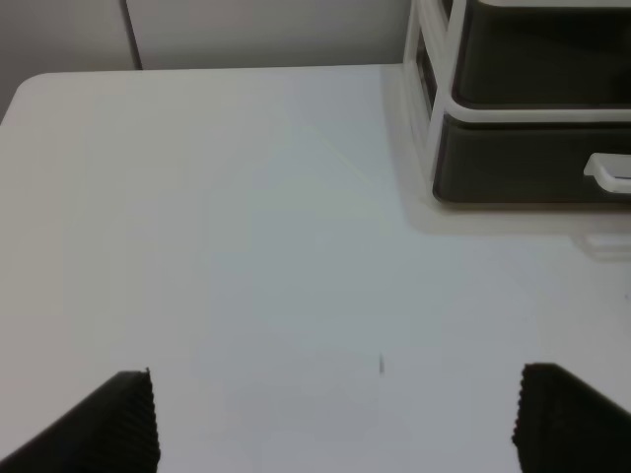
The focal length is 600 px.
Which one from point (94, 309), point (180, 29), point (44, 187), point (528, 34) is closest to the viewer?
point (528, 34)

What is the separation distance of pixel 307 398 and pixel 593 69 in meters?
0.285

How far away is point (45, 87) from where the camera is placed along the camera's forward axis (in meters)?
0.639

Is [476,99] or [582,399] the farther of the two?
[476,99]

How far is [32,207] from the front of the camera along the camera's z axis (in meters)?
0.519

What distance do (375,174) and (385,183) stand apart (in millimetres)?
14

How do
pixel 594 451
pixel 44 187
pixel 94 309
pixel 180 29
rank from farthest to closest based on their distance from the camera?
pixel 180 29
pixel 44 187
pixel 94 309
pixel 594 451

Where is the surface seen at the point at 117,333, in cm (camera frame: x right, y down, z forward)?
(-14.1, 7.2, 43.3)

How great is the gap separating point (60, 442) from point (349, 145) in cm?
49.7

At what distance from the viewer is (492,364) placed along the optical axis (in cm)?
40.9

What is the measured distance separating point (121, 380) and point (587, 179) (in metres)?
0.439

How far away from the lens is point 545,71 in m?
0.397

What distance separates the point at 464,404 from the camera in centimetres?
39.0

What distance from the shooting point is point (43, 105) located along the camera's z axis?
2.016 feet

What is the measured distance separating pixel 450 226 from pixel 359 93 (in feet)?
0.654

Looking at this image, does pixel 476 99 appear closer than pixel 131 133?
Yes

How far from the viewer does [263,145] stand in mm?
568

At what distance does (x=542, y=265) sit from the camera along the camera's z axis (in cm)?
46.7

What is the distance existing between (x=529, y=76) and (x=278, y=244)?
222 mm

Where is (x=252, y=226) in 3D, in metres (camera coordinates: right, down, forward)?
(-0.051, -0.006, 0.499)

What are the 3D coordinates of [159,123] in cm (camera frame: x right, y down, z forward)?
(-15.3, -10.8, 59.3)

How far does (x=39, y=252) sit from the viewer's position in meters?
0.485

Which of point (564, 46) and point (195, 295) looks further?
point (195, 295)
